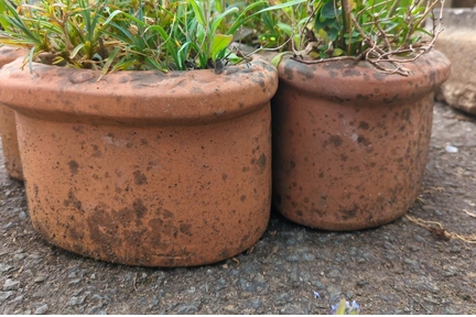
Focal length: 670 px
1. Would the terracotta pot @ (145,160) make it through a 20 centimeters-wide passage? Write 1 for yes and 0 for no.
0
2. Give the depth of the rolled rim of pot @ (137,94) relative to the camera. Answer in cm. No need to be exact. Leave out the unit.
65
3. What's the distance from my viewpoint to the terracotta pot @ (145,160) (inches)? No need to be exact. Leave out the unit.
27
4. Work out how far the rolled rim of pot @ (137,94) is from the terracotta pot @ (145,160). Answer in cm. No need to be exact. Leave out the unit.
7
